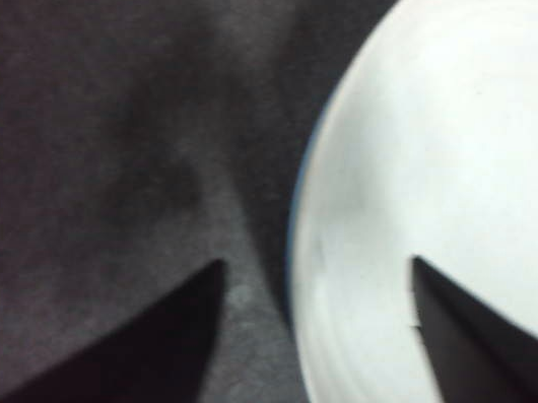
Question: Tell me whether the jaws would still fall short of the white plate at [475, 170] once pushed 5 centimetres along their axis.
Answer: No.

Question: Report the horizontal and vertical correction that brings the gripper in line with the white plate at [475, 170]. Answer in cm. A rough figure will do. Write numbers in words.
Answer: Five centimetres right, two centimetres up.

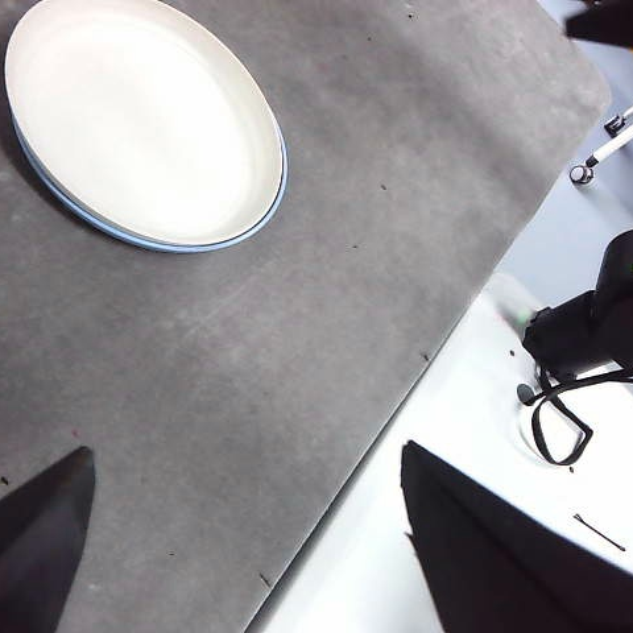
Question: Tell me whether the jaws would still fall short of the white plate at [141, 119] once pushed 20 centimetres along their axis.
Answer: Yes.

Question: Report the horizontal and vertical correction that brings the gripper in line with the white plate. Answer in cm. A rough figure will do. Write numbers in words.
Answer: Eight centimetres left, five centimetres up.

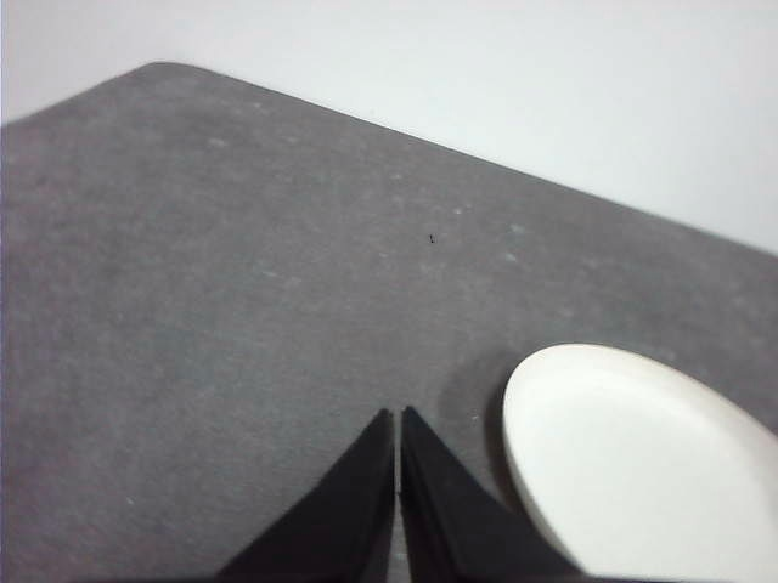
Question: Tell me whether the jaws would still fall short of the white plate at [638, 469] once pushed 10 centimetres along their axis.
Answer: Yes.

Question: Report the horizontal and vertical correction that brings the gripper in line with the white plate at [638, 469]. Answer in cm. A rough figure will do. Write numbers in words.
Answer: Fourteen centimetres right, fourteen centimetres down.

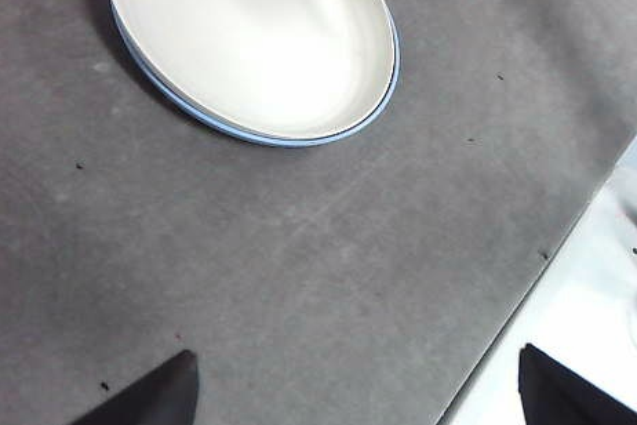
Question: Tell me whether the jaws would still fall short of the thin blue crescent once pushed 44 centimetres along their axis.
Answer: No.

